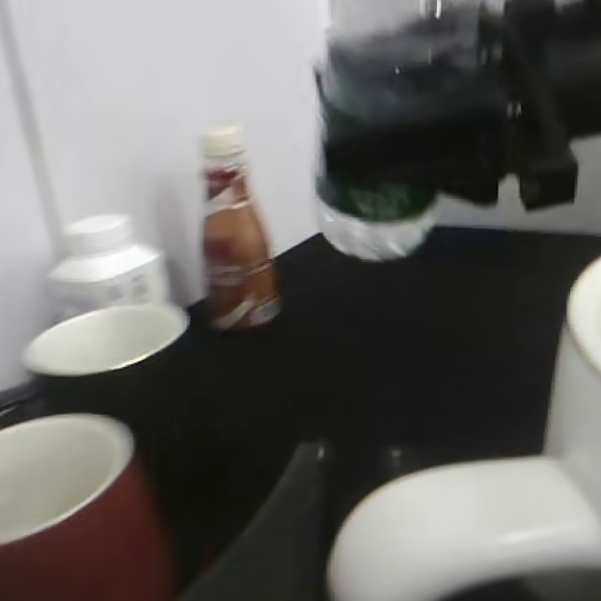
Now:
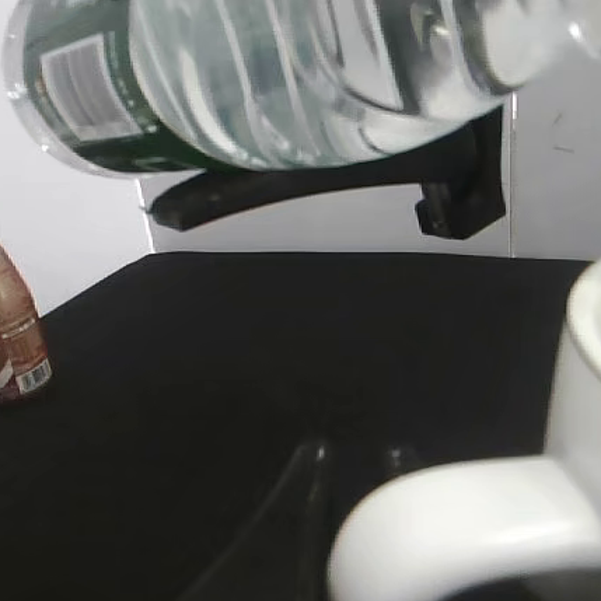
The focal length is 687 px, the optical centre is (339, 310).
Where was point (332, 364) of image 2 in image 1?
[465, 361]
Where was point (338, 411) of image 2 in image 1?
[475, 406]
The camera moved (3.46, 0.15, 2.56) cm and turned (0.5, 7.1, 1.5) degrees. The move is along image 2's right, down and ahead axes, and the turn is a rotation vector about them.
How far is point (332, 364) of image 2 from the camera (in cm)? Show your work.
Match in image 1: (465, 361)
Lens distortion: small
Without the rotation = (465, 361) rotated by (-0.5, -7.1, -1.5) degrees = (380, 364)
Parallax in x = 380 − 332 = 48 px
Pixels from centre = 380 − 339 = 41 px
Depth = (focal length × move right − pixels from centre × move ahead) / parallax = (687 × 3.46 − 41 × 2.56) / 48 = (2377.02 − 104.96) / 48 = 2272.06 / 48 = 47.3 cm
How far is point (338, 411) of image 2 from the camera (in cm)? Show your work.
Match in image 1: (475, 406)
Lens distortion: small
Without the rotation = (475, 406) rotated by (-0.5, -7.1, -1.5) degrees = (391, 408)
Parallax in x = 391 − 338 = 53 px
Pixels from centre = 391 − 339 = 52 px
Depth = (focal length × move right − pixels from centre × move ahead) / parallax = (687 × 3.46 − 52 × 2.56) / 53 = (2377.02 − 133.12) / 53 = 2243.9 / 53 = 42.3 cm
